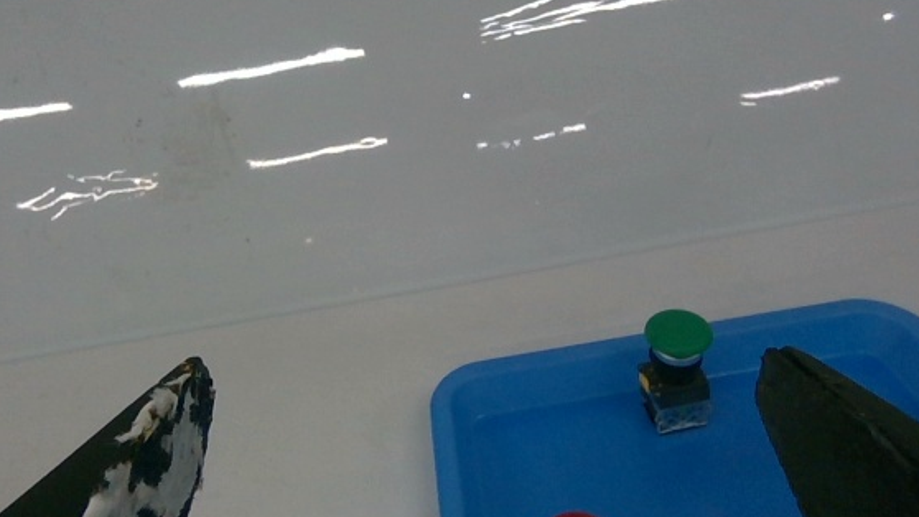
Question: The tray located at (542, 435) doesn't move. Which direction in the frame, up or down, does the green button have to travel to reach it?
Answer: down

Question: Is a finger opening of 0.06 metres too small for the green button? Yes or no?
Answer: no

